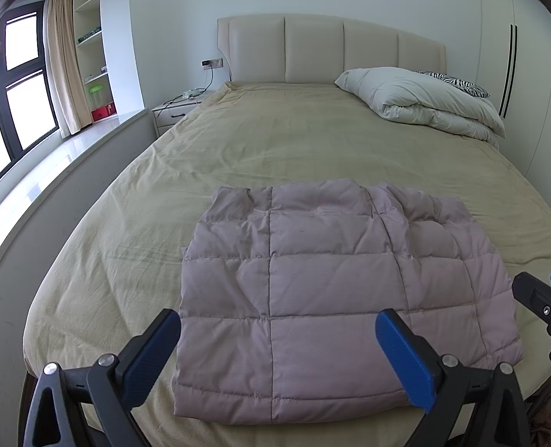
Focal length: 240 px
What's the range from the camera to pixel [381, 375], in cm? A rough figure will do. 15 cm from the camera.
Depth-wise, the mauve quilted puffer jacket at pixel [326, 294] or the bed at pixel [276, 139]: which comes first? The mauve quilted puffer jacket is the nearer one.
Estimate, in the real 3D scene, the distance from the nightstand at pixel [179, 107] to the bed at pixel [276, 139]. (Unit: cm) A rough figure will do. Just about 149 cm.
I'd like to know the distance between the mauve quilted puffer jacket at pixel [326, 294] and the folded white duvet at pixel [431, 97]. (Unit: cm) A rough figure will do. It comes to 121 cm.
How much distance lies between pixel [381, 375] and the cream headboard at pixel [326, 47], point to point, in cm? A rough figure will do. Close to 210 cm.
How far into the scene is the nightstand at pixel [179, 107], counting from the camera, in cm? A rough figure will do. Around 175 cm.
